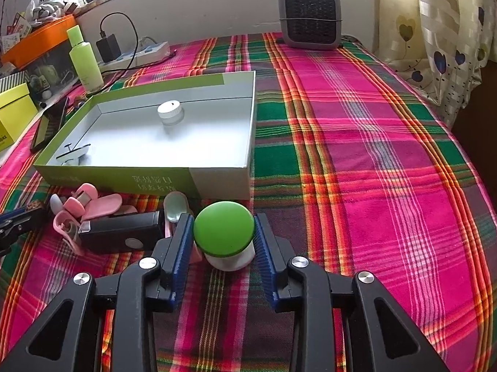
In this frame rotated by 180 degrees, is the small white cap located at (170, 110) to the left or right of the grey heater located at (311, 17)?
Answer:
right
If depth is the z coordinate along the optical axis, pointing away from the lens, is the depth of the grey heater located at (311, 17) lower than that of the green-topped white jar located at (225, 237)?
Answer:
no
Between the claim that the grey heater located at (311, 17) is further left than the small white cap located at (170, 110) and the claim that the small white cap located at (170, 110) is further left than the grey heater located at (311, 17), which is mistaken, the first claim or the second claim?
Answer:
the first claim
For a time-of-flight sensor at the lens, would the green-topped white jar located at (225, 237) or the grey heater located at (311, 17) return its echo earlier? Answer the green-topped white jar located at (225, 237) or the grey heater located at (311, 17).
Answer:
the green-topped white jar
